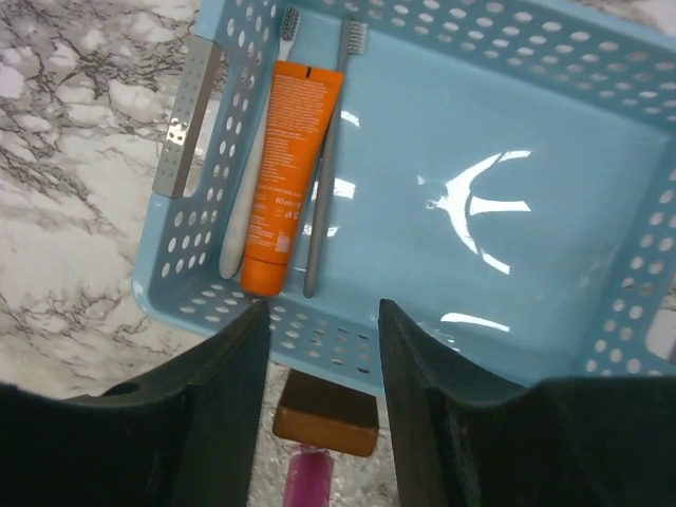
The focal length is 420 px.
**Quick one: the point at [346, 378] or the point at [115, 203], which is farther out from the camera?**
The point at [115, 203]

**Depth reading at the white toothbrush near [254, 158] in cm? Roughly is fine.**
28 cm

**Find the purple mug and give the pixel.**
Not in this picture

**Where in the image do you see a blue perforated basket, and how far from the camera (in cm)?**
[350, 340], 27 cm

**Point to an orange toothpaste tube, then give the depth in cm.**
[283, 181], 26 cm

**Point to a brown block.**
[327, 413]

